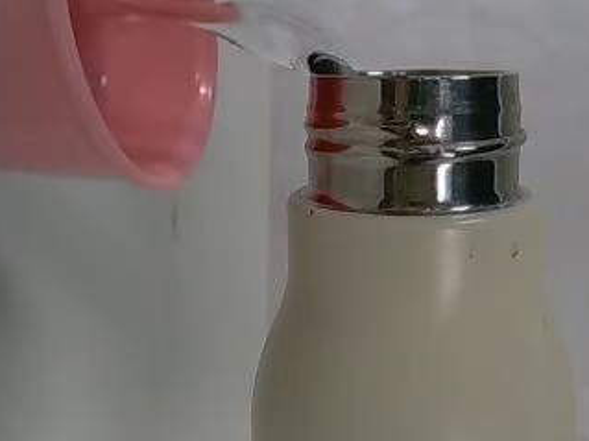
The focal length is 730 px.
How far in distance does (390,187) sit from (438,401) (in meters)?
0.036

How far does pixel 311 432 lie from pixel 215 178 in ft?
1.011

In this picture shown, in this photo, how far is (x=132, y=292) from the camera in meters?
0.318

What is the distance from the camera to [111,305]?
301 mm

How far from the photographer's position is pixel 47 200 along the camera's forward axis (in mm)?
261

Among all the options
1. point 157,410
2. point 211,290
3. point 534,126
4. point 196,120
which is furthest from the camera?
point 534,126

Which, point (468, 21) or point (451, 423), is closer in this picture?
point (451, 423)

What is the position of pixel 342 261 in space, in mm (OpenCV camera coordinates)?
(8, 7, 119)

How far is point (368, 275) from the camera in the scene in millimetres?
117

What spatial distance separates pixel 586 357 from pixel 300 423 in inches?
17.77

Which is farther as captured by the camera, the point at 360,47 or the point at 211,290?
the point at 360,47

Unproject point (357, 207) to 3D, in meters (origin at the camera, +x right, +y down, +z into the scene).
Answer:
(0.010, -0.002, 0.120)

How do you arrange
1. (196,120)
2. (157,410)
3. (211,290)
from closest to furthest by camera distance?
(196,120)
(157,410)
(211,290)

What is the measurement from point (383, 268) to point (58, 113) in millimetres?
57

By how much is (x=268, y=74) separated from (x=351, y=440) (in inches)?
17.05

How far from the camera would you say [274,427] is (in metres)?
0.130

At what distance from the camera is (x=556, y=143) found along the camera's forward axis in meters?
0.545

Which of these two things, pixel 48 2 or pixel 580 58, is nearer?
pixel 48 2

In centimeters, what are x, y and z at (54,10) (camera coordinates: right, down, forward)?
(-3.4, -3.0, 11.5)

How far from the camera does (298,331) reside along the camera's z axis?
0.127 metres

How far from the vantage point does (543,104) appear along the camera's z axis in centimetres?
55.1

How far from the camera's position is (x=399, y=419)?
11.6 centimetres

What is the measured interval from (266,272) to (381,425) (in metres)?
0.400
